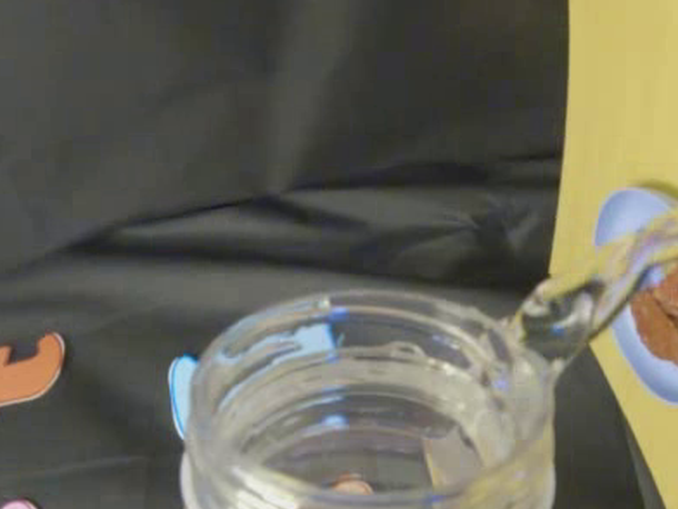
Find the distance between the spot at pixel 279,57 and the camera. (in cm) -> The spot at pixel 279,57 sits about 102.9 cm away.
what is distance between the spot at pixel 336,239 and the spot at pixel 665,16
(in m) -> I get 0.796 m.
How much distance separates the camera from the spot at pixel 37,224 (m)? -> It's 1.322 m away.
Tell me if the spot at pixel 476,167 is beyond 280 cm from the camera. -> No.
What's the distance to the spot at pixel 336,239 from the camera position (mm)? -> The depth is 1102 mm.
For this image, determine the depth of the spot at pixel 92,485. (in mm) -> The depth is 852 mm.
